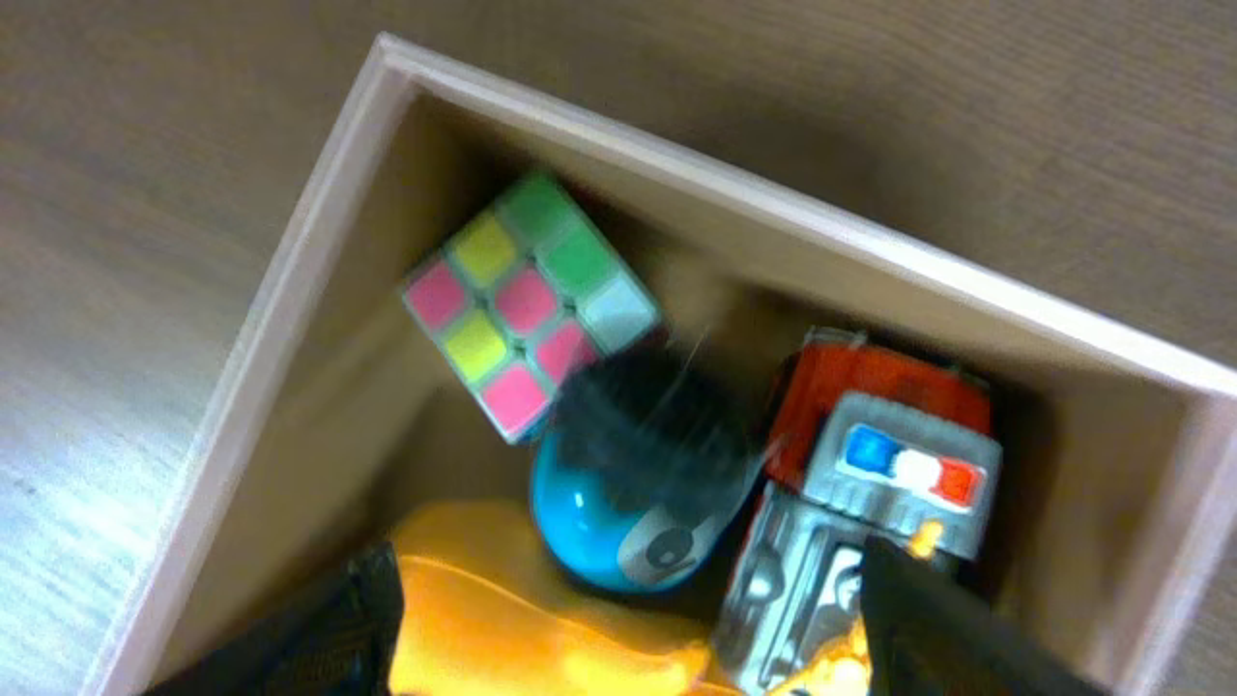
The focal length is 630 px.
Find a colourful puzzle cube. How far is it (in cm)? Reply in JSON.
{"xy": [526, 298], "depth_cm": 19.0}
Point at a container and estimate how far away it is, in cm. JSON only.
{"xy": [453, 128], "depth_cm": 17.8}
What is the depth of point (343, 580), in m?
0.08
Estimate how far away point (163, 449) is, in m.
0.27
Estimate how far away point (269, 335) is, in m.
0.16
